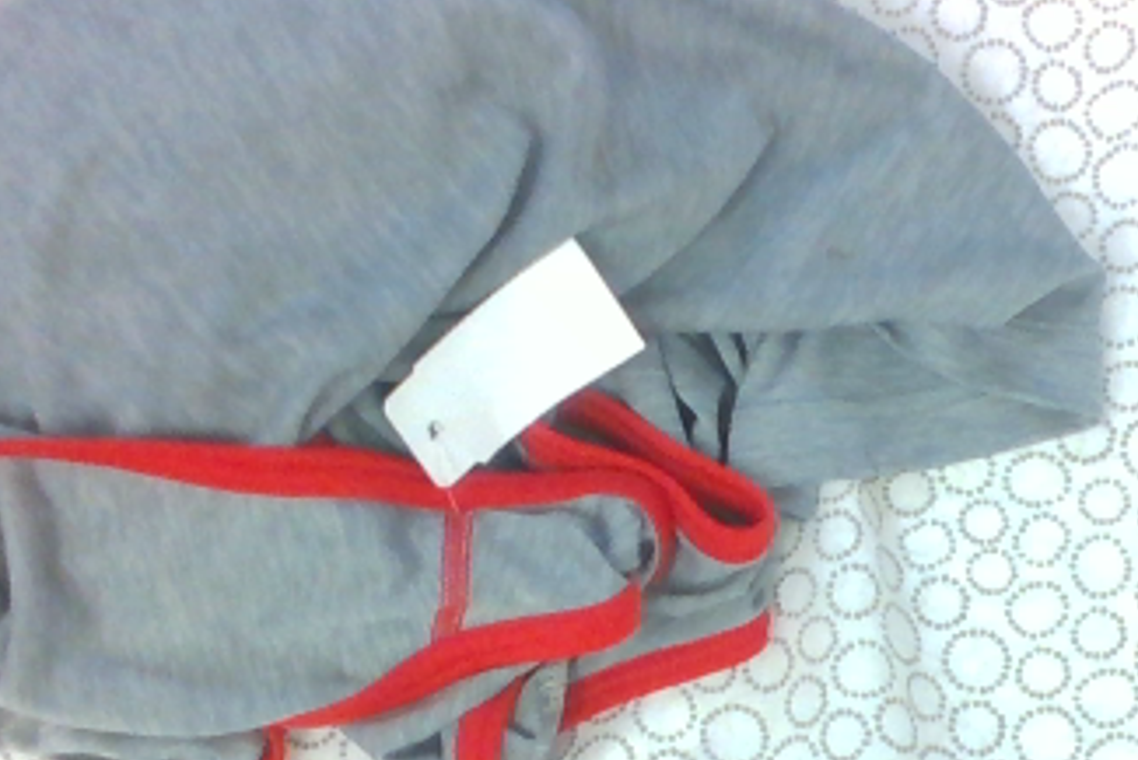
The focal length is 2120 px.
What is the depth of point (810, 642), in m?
0.43
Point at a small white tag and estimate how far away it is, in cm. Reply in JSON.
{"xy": [505, 362], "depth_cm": 39.4}
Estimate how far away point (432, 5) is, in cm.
38.3
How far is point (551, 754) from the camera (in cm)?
43.4
